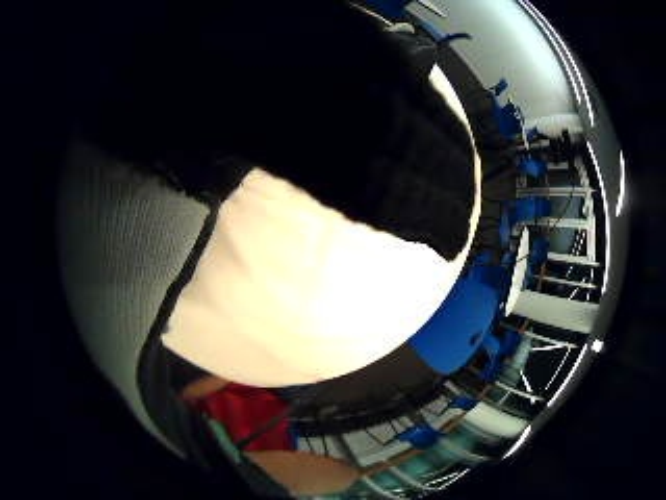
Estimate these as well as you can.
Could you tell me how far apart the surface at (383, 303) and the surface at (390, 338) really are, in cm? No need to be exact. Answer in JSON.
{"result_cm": 12}
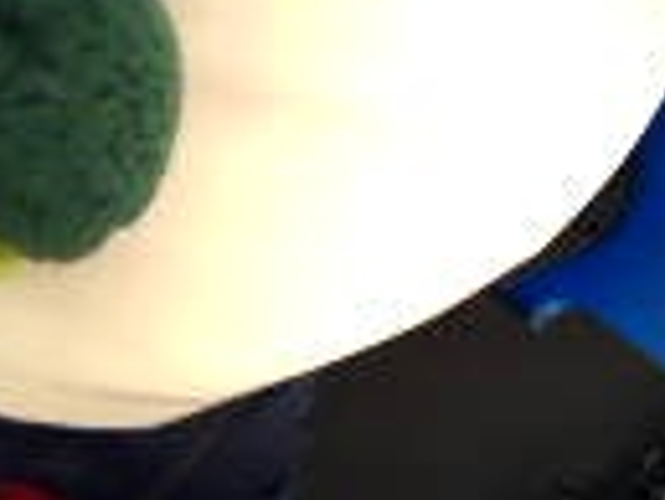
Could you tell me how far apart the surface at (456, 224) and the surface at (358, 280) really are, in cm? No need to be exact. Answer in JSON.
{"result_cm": 7}
